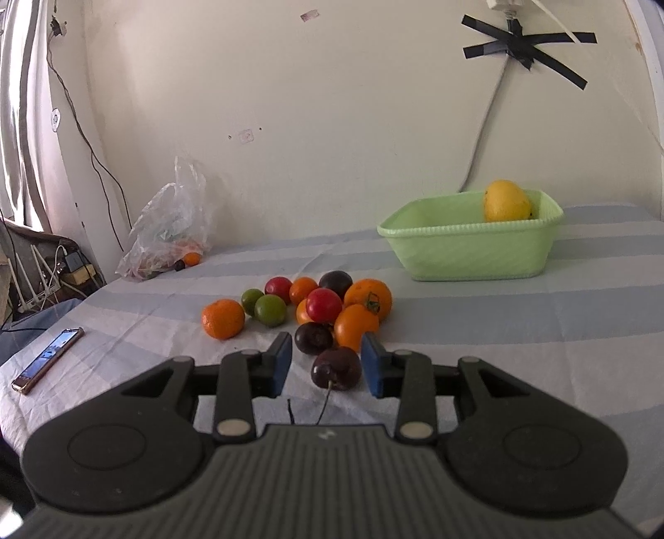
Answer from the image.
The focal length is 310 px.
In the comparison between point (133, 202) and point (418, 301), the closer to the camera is point (418, 301).
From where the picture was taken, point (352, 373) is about 6.8 inches away.
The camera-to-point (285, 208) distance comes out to 22.7 inches.
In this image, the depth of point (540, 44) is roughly 10.7 inches.
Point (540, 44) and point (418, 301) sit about 16.4 inches from each other.
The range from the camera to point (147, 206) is 23.6 inches.
